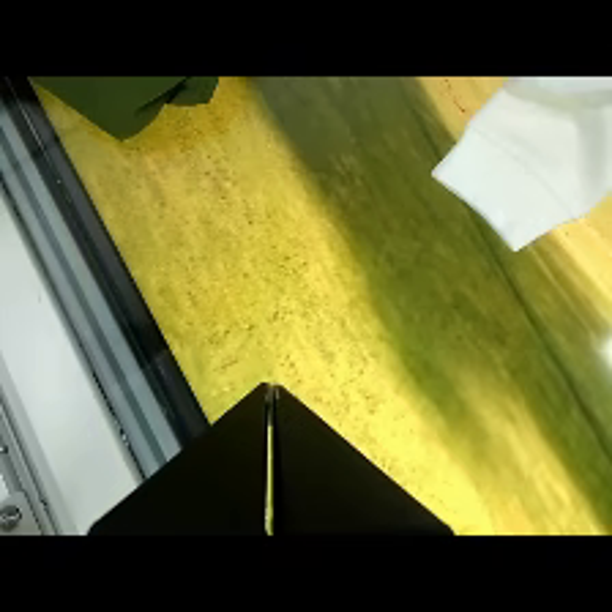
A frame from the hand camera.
Q1. Please report the distance between the lens and pixel [353, 140]. (Unit: centimetres)
A1. I'd say 52.6 centimeters.

Q2. Tell me the distance between the camera and pixel [523, 515]. (Unit: centimetres)
A2. Close to 42.8 centimeters.

Q3. In three-dimensional space, how far apart are pixel [520, 301] and pixel [151, 301] (centimetres)?
A3. 29.8 centimeters or so.

Q4. Looking at this photo, what's the depth of pixel [151, 301] (centimetres)?
A4. Maybe 54.6 centimeters.

